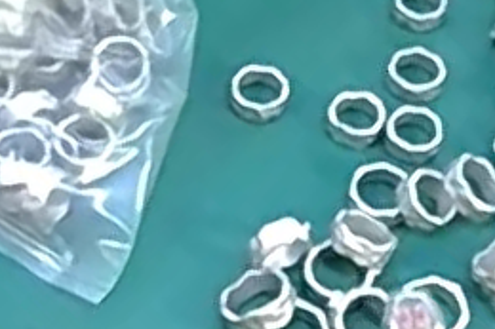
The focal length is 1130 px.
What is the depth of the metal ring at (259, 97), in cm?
40.8
